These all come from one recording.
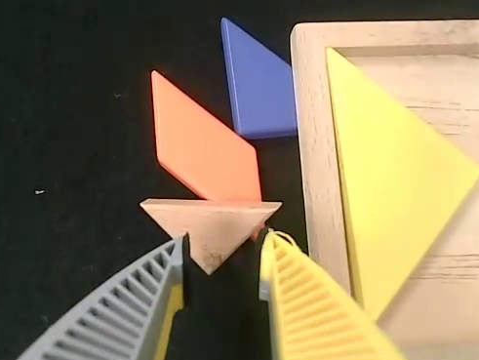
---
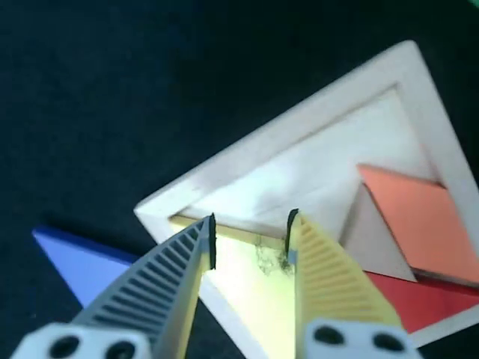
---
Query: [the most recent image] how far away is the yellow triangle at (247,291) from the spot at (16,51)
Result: 5.2 in.
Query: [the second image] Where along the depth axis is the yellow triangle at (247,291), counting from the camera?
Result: 5.9 in.
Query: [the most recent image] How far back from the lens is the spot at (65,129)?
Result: 5.2 in.
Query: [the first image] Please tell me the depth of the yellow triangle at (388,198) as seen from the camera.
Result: 6.0 in.
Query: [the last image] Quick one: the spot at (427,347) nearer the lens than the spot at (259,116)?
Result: No.
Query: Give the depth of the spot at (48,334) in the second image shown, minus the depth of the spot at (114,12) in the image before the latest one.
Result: -4.2 in.
